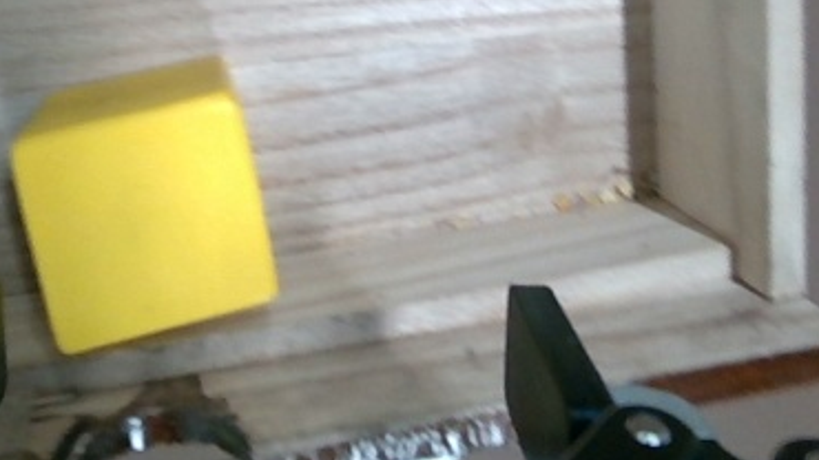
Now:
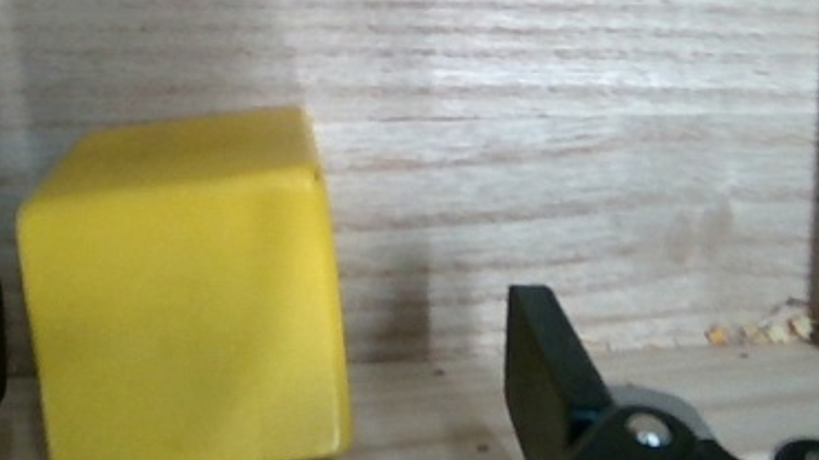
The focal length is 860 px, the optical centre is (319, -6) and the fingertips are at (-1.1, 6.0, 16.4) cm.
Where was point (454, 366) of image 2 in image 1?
[360, 247]
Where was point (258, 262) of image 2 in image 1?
[197, 168]
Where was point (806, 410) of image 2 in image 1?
[622, 243]
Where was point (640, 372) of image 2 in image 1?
[503, 235]
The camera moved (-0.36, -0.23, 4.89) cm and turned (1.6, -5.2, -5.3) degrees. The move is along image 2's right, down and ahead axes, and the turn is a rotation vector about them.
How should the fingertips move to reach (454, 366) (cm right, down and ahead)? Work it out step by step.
Match in image 1: (360, 247)
Lens distortion: small
Without the rotation = (360, 247) rotated by (-1.6, 5.2, 5.3) degrees = (414, 282)
Shift in y = 282 - 366 = -84 px
Pixels from centre = 282 - (-6) = 288 px
Depth = (focal length * move down - pixels from centre * move ahead) / shift = (860 * (-0.23) - 288 * 4.89) / (-84) = (-197.8 - 1408.32) / (-84) = -1606.12 / (-84) = 19.1 cm
Right of the camera = (x - centre x) * depth / focal length = (454 - 319) * 19.1 / 860 = 3.0 cm
Down from the camera = (y - centre y) * depth / focal length = (366 - (-6)) * 19.1 / 860 = 8.3 cm
Offset = (right, down, depth) - fingertips = (3.0, 8.3, 19.1) - (-1.1, 6.0, 16.4) = (4.1, 2.3, 2.7) cm
Would the fingertips close on that exact spot? no
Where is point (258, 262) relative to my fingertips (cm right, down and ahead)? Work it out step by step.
Match in image 1: (197, 168)
Lens distortion: small
Without the rotation = (197, 168) rotated by (-1.6, 5.2, 5.3) degrees = (259, 183)
Shift in y = 183 - 262 = -79 px
Pixels from centre = 183 - (-6) = 189 px
Depth = (focal length * move down - pixels from centre * move ahead) / shift = (860 * (-0.23) - 189 * 4.89) / (-79) = (-197.8 - 924.21) / (-79) = -1122.01 / (-79) = 14.2 cm
Right of the camera = (x - centre x) * depth / focal length = (258 - 319) * 14.2 / 860 = -1.0 cm
Down from the camera = (y - centre y) * depth / focal length = (262 - (-6)) * 14.2 / 860 = 4.4 cm
Offset = (right, down, depth) - fingertips = (-1.0, 4.4, 14.2) - (-1.1, 6.0, 16.4) = (0.1, -1.6, -2.2) cm
Would the fingertips close on that exact spot? maybe
